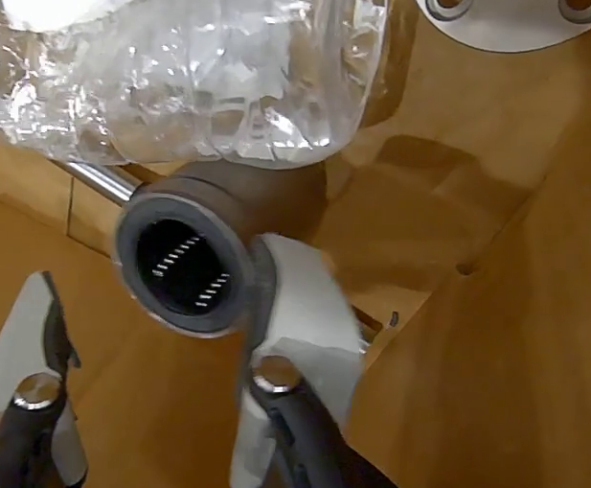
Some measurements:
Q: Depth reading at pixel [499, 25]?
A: 143 millimeters
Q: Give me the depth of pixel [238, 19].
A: 126 millimeters
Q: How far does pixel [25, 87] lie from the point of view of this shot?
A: 153 millimeters
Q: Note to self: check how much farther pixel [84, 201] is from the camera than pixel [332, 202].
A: 41 millimeters
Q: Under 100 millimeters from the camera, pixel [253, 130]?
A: no
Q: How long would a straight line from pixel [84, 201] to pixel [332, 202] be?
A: 135 millimeters
